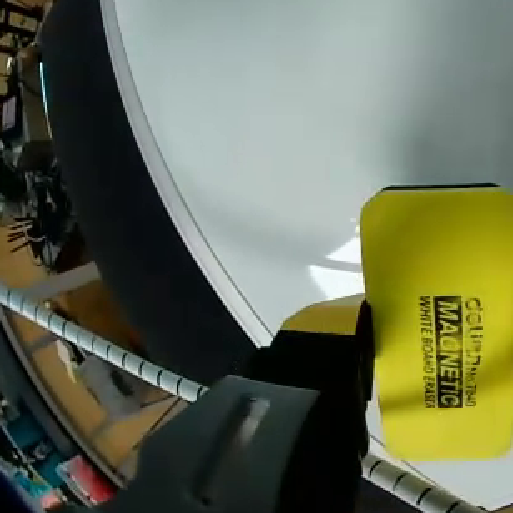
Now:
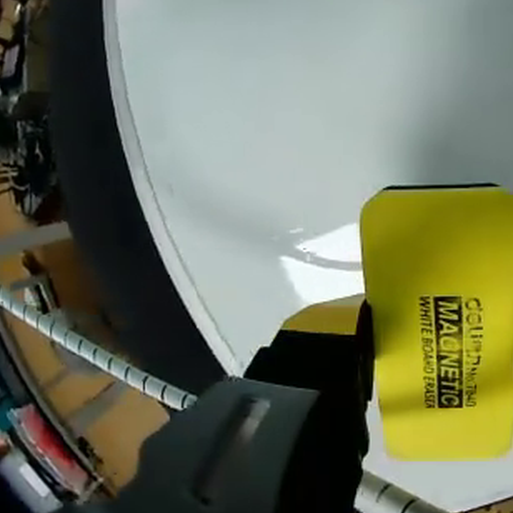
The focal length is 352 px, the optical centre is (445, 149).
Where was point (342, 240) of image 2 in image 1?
hidden
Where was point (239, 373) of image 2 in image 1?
hidden
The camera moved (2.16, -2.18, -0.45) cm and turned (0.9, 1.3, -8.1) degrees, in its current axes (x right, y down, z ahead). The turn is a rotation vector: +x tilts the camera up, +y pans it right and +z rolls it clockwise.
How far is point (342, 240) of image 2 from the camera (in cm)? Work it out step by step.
Match in image 1: hidden, so can't triangulate
Estimated depth ~ 18.4 cm
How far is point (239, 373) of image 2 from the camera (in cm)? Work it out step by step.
Match in image 1: hidden, so can't triangulate
Estimated depth ~ 17.8 cm
